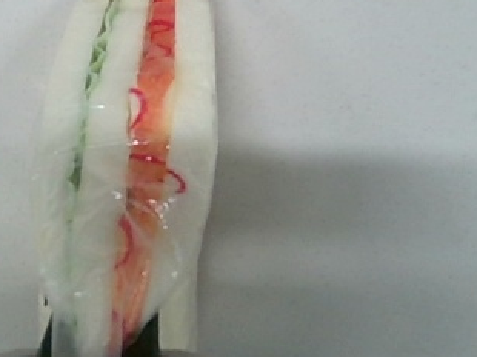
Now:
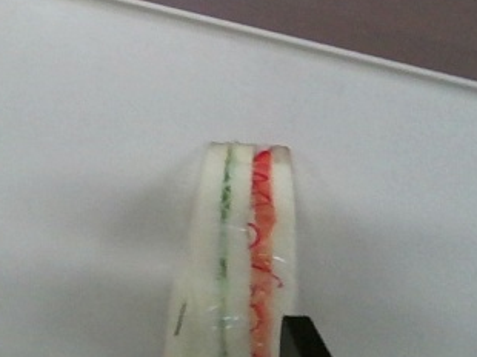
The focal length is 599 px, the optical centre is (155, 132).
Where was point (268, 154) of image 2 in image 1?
out of view
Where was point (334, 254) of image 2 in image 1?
[306, 136]
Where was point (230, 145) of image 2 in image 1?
out of view
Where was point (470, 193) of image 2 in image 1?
out of view
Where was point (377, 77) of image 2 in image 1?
out of view
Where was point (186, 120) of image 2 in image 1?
out of view
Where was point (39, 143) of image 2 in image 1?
out of view
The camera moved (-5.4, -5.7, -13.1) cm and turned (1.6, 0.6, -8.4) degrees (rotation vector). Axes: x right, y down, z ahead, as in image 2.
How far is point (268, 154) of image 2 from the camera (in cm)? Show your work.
Same point in image 1: out of view, so can't triangulate
Estimated depth ≈ 34.7 cm
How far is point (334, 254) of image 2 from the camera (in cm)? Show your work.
Same point in image 1: (306, 136)
Lens distortion: small
Without the rotation = (306, 136) rotated by (-1.6, -0.6, 8.4) degrees = (296, 174)
Parallax in y = 174 - 254 = -80 px
Pixels from centre = 174 - 132 = 42 px
Depth = (focal length × move down - pixels from centre × move ahead) / parallax = (599 × (-5.7) - 42 × (-13.1)) / (-80) = (-3414.3 - (-550.2)) / (-80) = -2864.1 / (-80) = 35.8 cm
